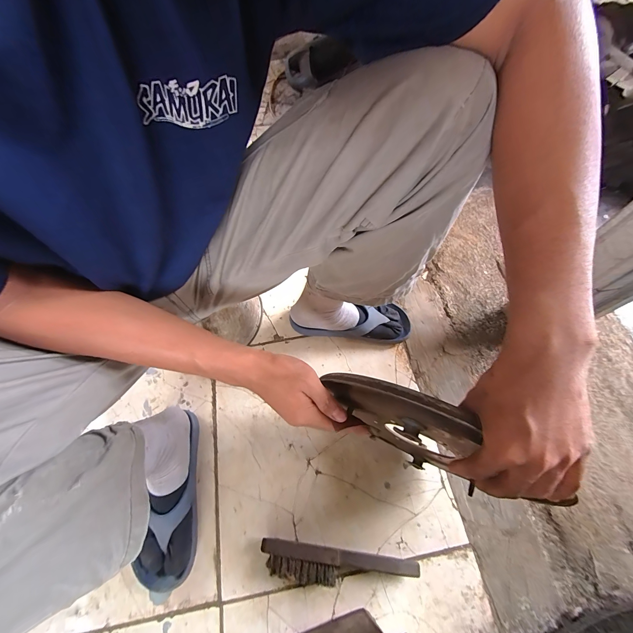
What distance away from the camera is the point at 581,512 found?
47.4cm

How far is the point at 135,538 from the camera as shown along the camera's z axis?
31.5 centimetres

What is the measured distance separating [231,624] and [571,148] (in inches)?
26.37

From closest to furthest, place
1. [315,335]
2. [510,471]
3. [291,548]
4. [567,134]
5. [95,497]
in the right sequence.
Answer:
[567,134]
[510,471]
[95,497]
[291,548]
[315,335]

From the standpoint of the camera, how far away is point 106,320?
26.7 cm

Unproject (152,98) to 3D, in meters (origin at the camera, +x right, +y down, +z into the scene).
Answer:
(-0.111, -0.147, 0.187)

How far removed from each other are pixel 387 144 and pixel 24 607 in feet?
1.526

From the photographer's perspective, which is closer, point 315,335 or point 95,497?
point 95,497

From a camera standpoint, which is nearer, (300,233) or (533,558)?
(300,233)

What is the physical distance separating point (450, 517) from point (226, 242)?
0.557 meters

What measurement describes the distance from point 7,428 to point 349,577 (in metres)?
0.483

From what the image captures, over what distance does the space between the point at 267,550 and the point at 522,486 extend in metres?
0.388

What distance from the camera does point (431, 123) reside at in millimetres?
201

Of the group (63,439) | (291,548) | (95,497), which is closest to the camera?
(63,439)

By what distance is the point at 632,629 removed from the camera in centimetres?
34.7

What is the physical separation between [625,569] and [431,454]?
388 millimetres

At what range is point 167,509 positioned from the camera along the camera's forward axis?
16.31 inches

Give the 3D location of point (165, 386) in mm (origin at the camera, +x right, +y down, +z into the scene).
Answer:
(-311, 143, 568)

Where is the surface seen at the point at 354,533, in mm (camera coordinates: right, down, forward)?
(63, 358, 455)

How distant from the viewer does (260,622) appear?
408 mm

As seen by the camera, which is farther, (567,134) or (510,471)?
(510,471)

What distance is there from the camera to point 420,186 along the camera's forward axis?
0.778 feet

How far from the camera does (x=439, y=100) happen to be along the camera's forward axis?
19.2 cm
